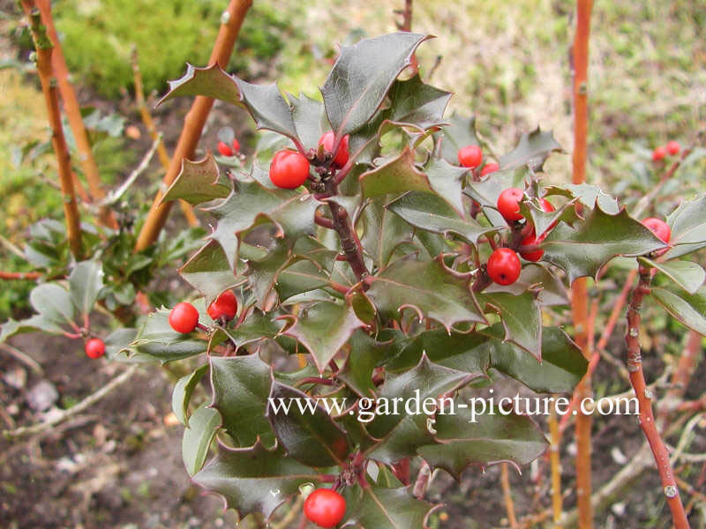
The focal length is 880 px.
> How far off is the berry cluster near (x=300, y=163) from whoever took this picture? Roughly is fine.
That's 0.19 meters.
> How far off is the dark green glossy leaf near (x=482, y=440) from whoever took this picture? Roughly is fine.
That's 0.22 meters.
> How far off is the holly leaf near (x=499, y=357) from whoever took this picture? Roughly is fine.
That's 0.24 meters.
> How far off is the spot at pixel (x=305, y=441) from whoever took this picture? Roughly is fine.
That's 0.21 meters.
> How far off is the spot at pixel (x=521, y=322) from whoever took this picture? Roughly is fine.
That's 0.22 meters.
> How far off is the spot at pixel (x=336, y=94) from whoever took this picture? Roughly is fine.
That's 0.21 meters.
